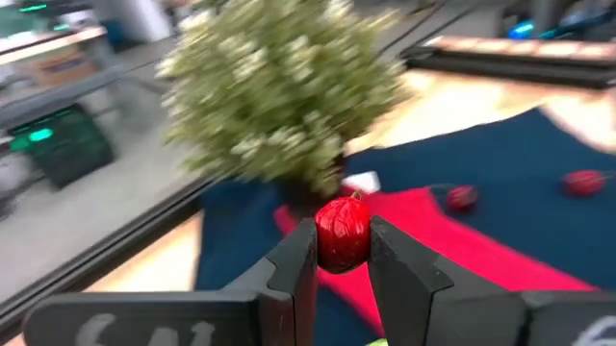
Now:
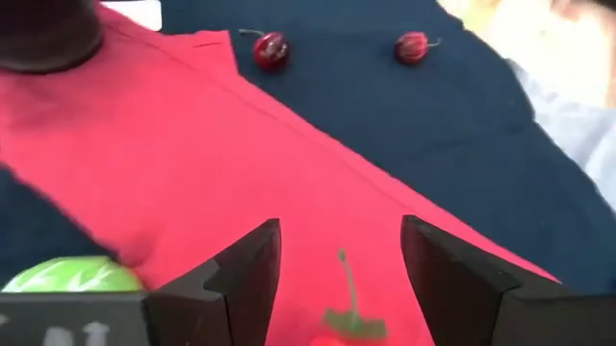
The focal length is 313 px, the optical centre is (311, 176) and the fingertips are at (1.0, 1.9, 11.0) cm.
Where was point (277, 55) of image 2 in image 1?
[468, 200]
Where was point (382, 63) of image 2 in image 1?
[557, 197]
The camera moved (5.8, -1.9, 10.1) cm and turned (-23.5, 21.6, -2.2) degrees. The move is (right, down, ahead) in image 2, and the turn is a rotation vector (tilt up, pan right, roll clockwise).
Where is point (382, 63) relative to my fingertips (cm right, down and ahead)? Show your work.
Match in image 1: (557, 197)
Lens distortion: small, but the parallax is too slight for a reliable depth
Depth ≈ 23.2 cm
Right of the camera = (x − centre x) × depth / focal length = (382 − 311) × 23.2 / 313 = 5.3 cm
Down from the camera = (y − centre y) × depth / focal length = (63 − 176) × 23.2 / 313 = -8.4 cm
Offset = (right, down, depth) − fingertips = (5.3, -8.4, 23.2) − (1.0, 1.9, 11.0) = (4.3, -10.3, 12.2) cm
Between the fingers? no
